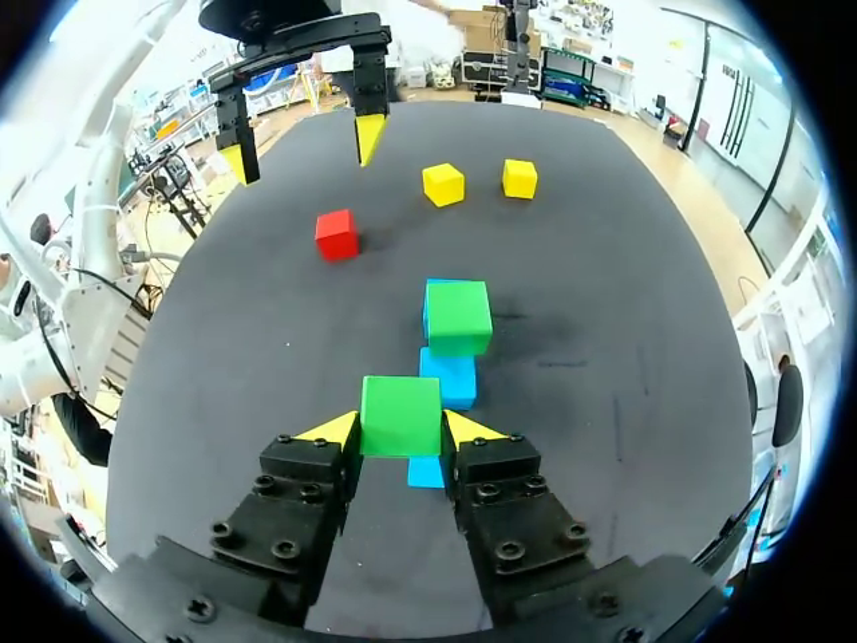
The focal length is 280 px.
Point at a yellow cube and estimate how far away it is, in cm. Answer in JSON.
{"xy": [442, 180], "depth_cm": 24.1}
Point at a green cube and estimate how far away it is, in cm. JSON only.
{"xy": [399, 407], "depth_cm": 9.9}
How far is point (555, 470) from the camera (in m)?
0.135
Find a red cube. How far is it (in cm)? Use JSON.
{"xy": [338, 241], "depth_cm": 22.4}
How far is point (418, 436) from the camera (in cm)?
9.4
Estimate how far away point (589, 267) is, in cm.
20.8
